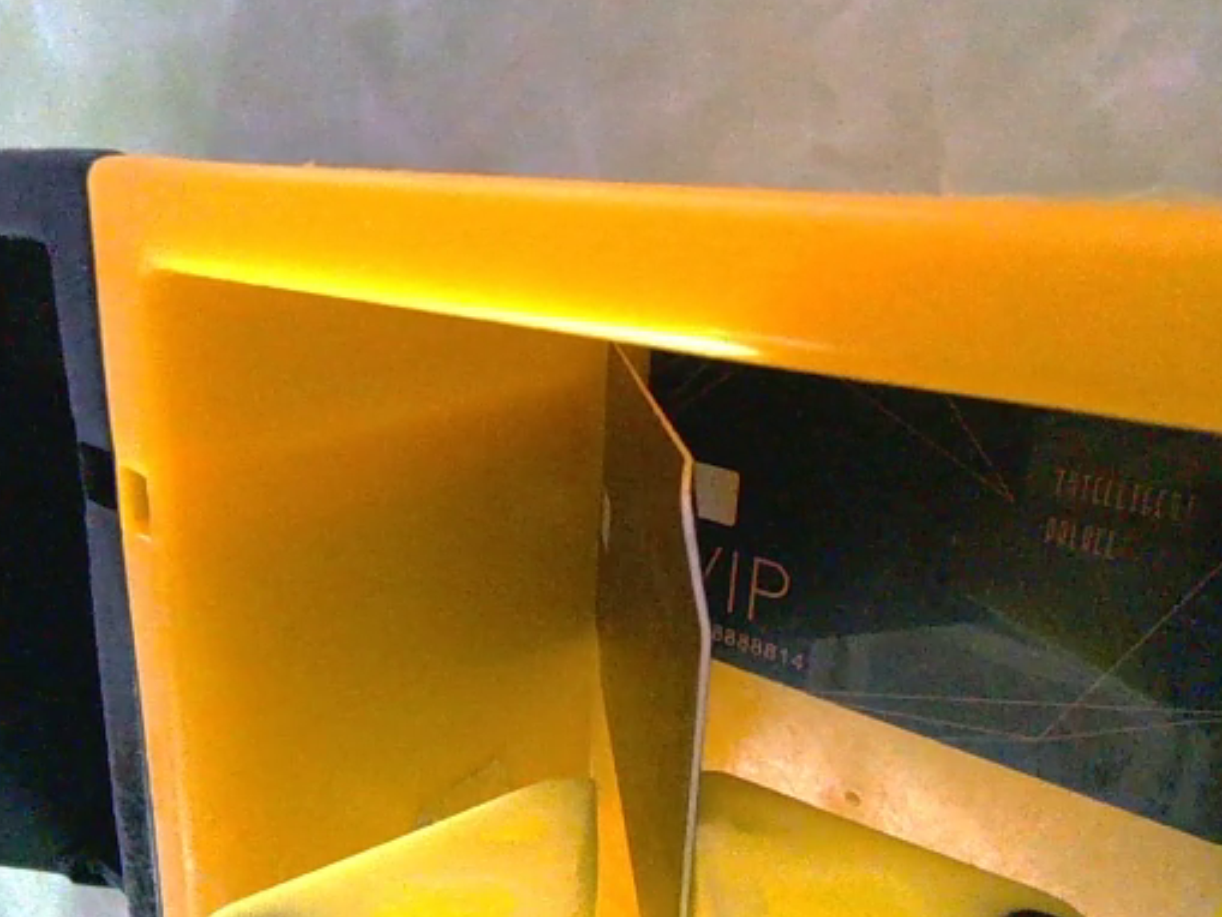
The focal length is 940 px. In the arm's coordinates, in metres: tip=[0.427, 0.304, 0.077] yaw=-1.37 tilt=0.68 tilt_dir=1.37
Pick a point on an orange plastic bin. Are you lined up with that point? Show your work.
Orange plastic bin: at (735, 260)
Going straight down, the gripper lands at: (853, 649)
Offset right in the image ≈ 0.022 m, ignoring height (the point only appears left of the landing spot because of the viewpoint)
Offset up in the image ≈ 0.054 m
Image right, in the arm's axes = (cos(yaw), sin(yaw)) = (cos(-1.37), sin(-1.37)) = (0.199, -0.980)
Image up, in the arm's axes = (-sin(yaw), cos(yaw)) = (0.980, 0.199)
Move = offset right · image right + offset up · image up = 0.022 · (0.199, -0.980) + 0.054 · (0.980, 0.199) = (0.057, -0.011) m
Target = tip + move = (0.427, 0.304) + (0.057, -0.011) = (0.484, 0.293) m
Distance to move = √(0.057² + (-0.011)²) = 0.058 m
Lined up (within 0.02 m)? 0.058 ≥ 0.02, so no
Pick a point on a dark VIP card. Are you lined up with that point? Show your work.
Dark VIP card: at (999, 572)
Going straight down, the gripper lands at: (853, 649)
Offset right in the image ≈ 0.019 m
Offset up in the image ≈ 0.014 m
Image right, in the arm's axes = (cos(yaw), sin(yaw)) = (cos(-1.37), sin(-1.37)) = (0.199, -0.980)
Image up, in the arm's axes = (-sin(yaw), cos(yaw)) = (0.980, 0.199)
Move = offset right · image right + offset up · image up = 0.019 · (0.199, -0.980) + 0.014 · (0.980, 0.199) = (0.018, -0.016) m
Target = tip + move = (0.427, 0.304) + (0.018, -0.016) = (0.445, 0.288) m
Distance to move = √(0.018² + (-0.016)²) = 0.024 m
Lined up (within 0.02 m)? 0.024 ≥ 0.02, so no
